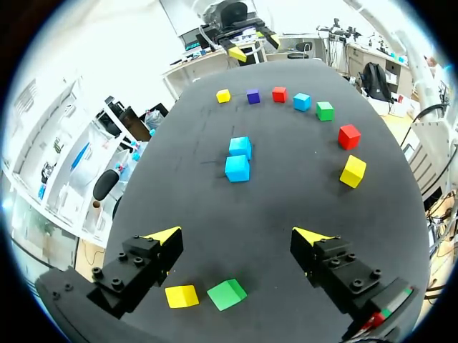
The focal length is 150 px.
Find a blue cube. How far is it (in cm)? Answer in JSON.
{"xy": [237, 166], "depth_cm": 22.2}
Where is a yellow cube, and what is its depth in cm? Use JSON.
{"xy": [352, 175], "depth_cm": 16.1}
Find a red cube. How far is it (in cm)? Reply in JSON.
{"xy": [348, 135], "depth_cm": 19.0}
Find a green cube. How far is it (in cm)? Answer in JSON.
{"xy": [227, 293], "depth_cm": 12.5}
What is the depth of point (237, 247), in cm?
18.2
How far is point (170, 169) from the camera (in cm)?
31.2
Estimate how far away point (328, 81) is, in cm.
35.8
